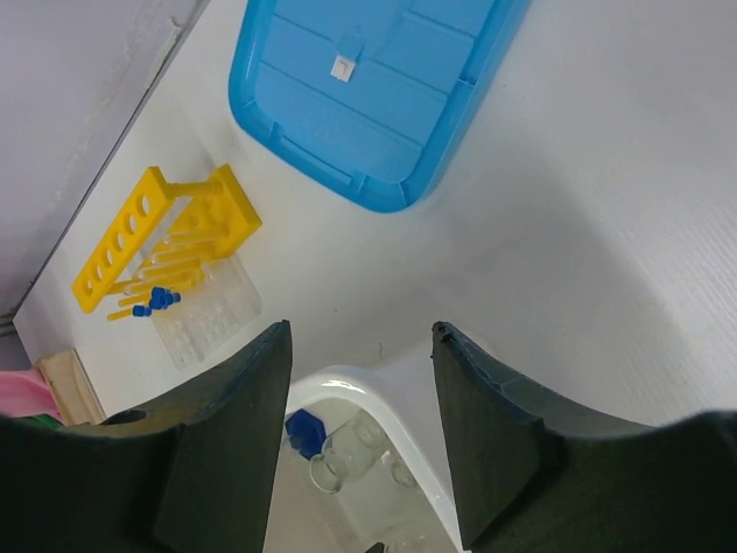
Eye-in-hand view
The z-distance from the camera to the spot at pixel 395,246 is 39.5 centimeters.
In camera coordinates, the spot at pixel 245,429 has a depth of 9.0 centimeters.
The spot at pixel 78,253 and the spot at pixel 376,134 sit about 55.7 centimeters from each other.
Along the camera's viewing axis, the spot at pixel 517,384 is 9.2 centimeters out.
